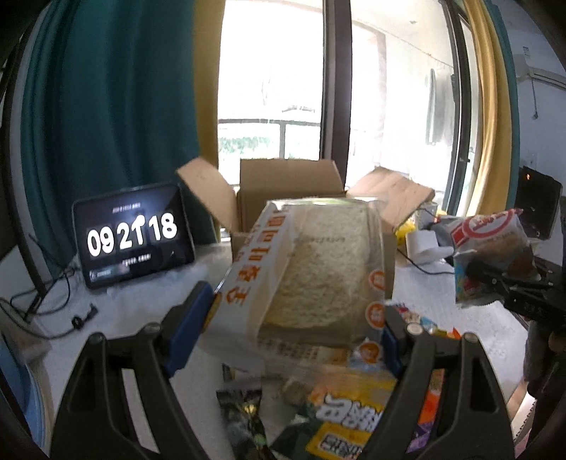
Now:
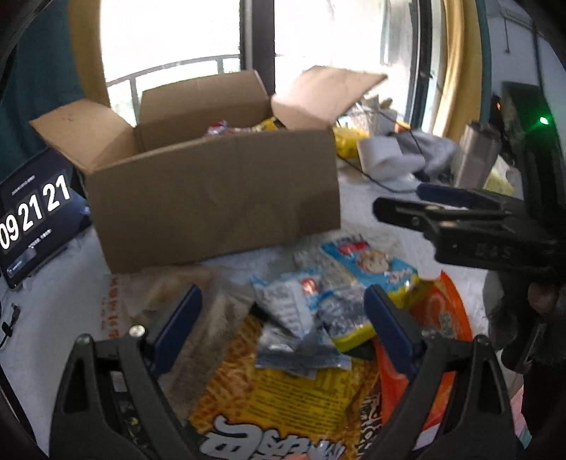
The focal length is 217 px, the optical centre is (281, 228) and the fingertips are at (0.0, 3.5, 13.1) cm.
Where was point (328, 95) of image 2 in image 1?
[392, 201]
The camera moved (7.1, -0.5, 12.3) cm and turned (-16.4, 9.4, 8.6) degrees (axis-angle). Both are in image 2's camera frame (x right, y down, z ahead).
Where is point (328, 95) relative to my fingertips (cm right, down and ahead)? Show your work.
In image 1: (392, 201)
Lens distortion: too large to triangulate
Depth by eye ≈ 25.2 cm
Right of the camera ≈ 6.5 cm
Down from the camera ≈ -18.4 cm
Offset = (right, down, depth) − fingertips = (6.5, -18.4, 25.2) − (0.0, 3.5, 13.1) = (6.5, -21.9, 12.1) cm
Would the fingertips close on that exact spot? no
